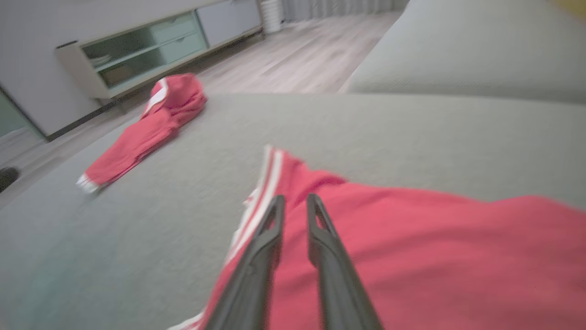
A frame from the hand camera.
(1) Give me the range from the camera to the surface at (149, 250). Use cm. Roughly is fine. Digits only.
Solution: 21
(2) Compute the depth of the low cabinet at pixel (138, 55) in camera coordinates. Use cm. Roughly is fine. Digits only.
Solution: 177
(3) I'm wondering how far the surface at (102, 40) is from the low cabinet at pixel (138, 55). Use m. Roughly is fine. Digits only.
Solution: 0.28
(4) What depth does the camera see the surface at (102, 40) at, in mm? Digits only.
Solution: 1504
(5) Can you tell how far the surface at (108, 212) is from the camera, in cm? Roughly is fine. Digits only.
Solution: 26
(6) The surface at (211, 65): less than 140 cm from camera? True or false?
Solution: False.
